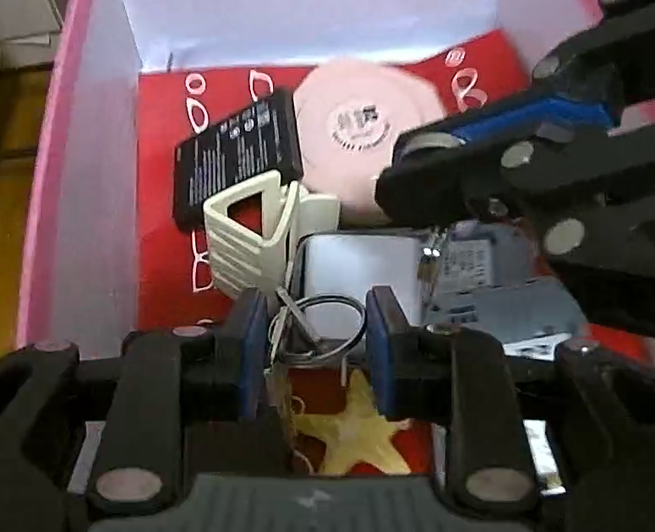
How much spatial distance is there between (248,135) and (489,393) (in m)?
0.20

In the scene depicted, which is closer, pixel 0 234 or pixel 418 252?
pixel 418 252

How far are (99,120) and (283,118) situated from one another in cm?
7.8

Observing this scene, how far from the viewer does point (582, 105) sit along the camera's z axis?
11.7 centimetres

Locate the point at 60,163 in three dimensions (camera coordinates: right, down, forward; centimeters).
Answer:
(-8.6, -3.1, 18.8)

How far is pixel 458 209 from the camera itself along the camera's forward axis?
0.467 feet

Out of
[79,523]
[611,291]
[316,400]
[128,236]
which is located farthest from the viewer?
[128,236]

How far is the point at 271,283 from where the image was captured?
0.23m

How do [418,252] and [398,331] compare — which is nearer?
[398,331]

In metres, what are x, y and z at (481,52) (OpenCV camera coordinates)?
(0.080, -0.108, 0.305)

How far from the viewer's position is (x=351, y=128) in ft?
0.88

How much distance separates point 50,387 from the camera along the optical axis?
0.09 metres

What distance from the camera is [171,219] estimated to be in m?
0.28

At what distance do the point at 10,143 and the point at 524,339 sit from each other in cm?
118.9

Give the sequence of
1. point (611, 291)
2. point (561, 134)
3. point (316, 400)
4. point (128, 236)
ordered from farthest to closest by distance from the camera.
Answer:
1. point (128, 236)
2. point (316, 400)
3. point (561, 134)
4. point (611, 291)

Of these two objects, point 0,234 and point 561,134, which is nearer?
point 561,134

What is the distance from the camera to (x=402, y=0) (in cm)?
29.8

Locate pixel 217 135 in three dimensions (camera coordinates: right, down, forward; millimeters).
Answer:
(-49, -58, 274)

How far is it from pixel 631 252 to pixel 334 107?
0.20 metres

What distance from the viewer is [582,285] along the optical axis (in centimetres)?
9.3

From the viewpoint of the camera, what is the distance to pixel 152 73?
0.30 metres

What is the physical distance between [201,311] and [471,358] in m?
0.18

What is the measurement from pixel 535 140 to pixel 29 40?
131.1cm
